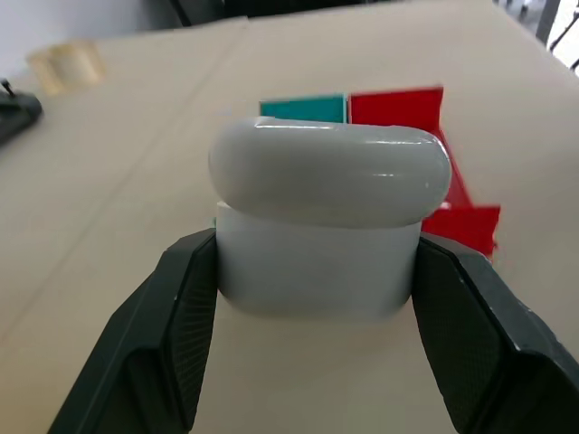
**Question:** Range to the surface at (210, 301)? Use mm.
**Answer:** 85

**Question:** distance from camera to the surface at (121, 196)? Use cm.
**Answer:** 34.6

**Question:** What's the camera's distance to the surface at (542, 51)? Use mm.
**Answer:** 459

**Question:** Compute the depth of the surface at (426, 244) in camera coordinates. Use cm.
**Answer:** 8.7

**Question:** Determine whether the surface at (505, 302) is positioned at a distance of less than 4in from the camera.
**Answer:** yes

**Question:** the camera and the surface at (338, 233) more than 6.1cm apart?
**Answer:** yes

